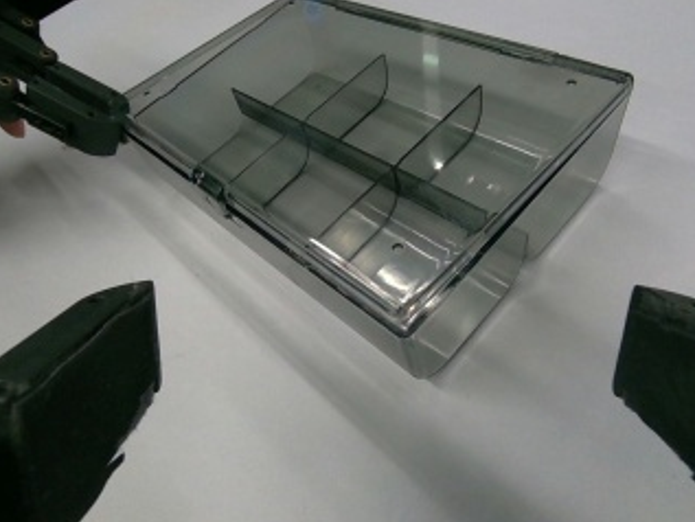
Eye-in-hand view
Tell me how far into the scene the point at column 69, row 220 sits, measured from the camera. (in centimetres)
Around 27.1 cm.

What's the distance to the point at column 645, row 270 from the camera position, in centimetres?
Looks like 17.3 cm.

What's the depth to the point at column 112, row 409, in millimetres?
71 mm.

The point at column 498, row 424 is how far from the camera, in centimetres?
That's 15.5 cm.

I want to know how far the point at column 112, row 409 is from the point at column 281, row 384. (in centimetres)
roughly 11.4 cm

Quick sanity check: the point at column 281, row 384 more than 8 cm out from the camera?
Yes

